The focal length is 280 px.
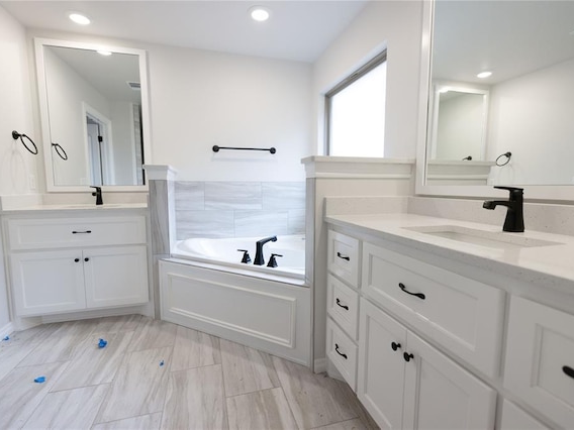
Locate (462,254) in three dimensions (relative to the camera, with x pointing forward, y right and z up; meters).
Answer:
(0.69, 0.43, -0.10)

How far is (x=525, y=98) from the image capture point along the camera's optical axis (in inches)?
43.2

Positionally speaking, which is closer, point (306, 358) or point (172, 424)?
point (172, 424)

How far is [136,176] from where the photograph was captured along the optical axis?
257cm

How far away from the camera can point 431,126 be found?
1.55 meters

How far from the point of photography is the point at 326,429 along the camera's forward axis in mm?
1216

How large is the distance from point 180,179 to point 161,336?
4.56 ft

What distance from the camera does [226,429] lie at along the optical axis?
3.97ft

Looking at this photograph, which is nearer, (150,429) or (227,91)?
(150,429)

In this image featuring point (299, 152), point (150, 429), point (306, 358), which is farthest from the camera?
point (299, 152)

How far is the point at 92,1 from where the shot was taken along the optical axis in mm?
1972

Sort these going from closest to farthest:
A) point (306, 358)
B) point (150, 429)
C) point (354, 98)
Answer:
point (150, 429) < point (306, 358) < point (354, 98)

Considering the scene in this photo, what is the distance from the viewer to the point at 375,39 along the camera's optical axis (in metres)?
1.94

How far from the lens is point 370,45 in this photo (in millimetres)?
1998

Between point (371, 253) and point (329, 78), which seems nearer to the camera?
point (371, 253)

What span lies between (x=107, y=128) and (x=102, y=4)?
0.94 m

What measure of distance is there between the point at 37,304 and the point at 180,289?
1002 millimetres

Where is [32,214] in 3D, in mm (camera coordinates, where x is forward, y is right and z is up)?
(1966, -1765, 4)

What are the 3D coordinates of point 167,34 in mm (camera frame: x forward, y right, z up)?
(2395, -1011, 1523)

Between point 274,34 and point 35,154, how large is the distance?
2.21 meters

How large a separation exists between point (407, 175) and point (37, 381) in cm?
231

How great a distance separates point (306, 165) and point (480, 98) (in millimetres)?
834

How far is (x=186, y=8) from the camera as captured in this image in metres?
2.04
